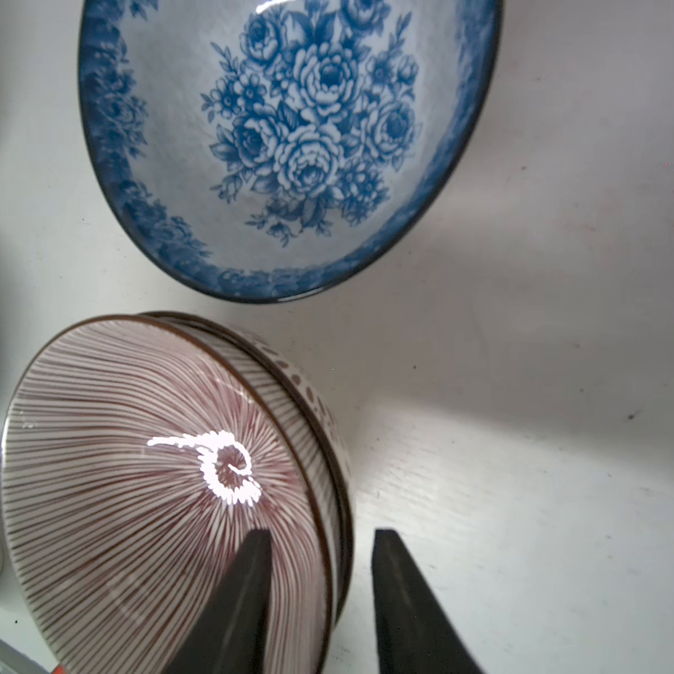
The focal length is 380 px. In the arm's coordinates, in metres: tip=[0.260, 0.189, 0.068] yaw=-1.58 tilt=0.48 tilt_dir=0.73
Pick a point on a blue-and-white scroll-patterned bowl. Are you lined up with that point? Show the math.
Blue-and-white scroll-patterned bowl: pixel (279, 122)
Where the gripper would land: (366, 451)
Offset right in the image ≈ -0.033 m
Offset up in the image ≈ 0.118 m
Image right, in the arm's axes = (cos(yaw), sin(yaw)) = (cos(-1.58), sin(-1.58)) = (-0.009, -1.000)
Image up, in the arm's axes = (-sin(yaw), cos(yaw)) = (1.000, -0.009)
Move = offset right × image right + offset up × image up = -0.033 × (-0.009, -1.000) + 0.118 × (1.000, -0.009) = (0.118, 0.032) m
Target = tip + move = (0.260, 0.189) + (0.118, 0.032) = (0.378, 0.221) m
Distance to move = √(0.118² + 0.032²) = 0.122 m
Lined up (within 0.02 m)? 0.122 ≥ 0.02, so no
